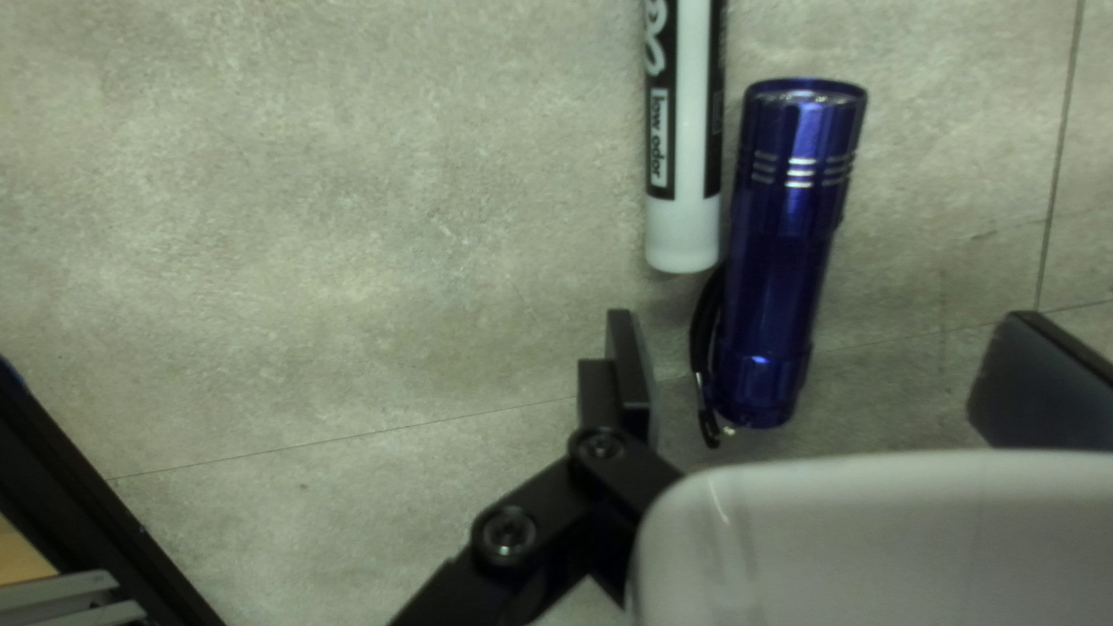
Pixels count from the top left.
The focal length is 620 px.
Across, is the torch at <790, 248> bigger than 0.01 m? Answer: yes
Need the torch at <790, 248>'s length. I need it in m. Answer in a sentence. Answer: Judging from the image, the torch at <790, 248> is about 0.089 m long.
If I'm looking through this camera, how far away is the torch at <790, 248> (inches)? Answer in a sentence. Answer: In this image, the depth of the torch at <790, 248> is roughly 5.5 in.
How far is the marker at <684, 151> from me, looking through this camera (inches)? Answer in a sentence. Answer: In this image, the depth of the marker at <684, 151> is roughly 5.4 in.
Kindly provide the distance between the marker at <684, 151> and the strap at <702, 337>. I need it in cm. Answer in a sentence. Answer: The actual distance between the marker at <684, 151> and the strap at <702, 337> is close to 5.9 cm.
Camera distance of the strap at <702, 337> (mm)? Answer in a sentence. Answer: The range from the camera to the strap at <702, 337> is 176 mm.
